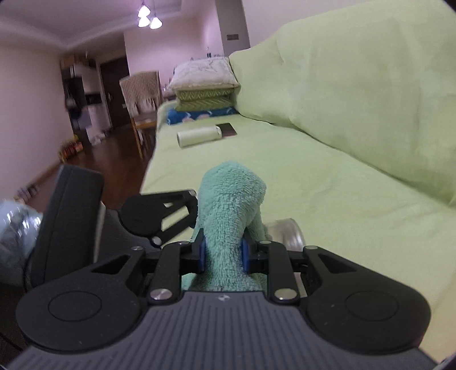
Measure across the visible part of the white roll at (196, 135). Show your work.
True span ~ 18.5 cm
Endpoints: (177, 140), (221, 130)
Span in pixels = sqrt((221 - 177)**2 + (140 - 130)**2) = 45 px
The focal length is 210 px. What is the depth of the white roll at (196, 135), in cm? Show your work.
Depth = focal length * true span / span in pixels = 210 * 18.5 / 45 = 86.3 cm
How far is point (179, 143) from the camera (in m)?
0.826
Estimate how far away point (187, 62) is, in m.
1.328
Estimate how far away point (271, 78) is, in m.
0.904
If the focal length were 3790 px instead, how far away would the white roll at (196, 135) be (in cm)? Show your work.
Depth = focal length * true span / span in pixels = 3790 * 18.5 / 45 = 1558.1 cm
